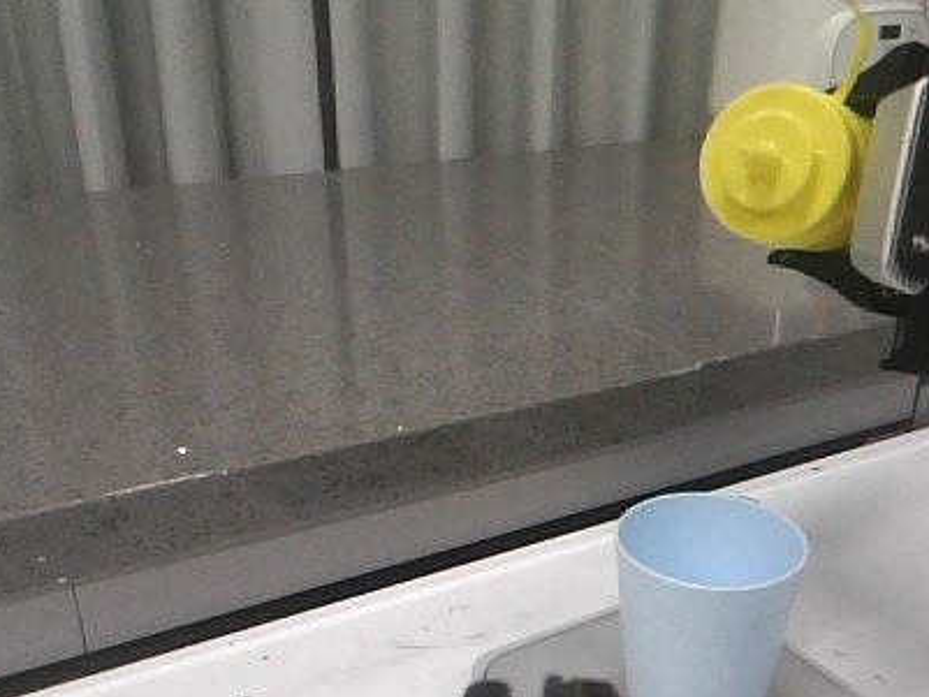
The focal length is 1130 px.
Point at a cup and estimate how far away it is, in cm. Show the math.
Pixel: (712, 566)
Endpoints: (622, 617), (788, 617)
Apparent size = 788 - 622 = 166 px
True size ≈ 6.5 cm
Depth = focal length · true size / apparent size = 1130 · 6.5 / 166 = 44.2 cm
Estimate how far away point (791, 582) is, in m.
0.43
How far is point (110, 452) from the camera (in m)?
0.57
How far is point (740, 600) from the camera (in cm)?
42.2
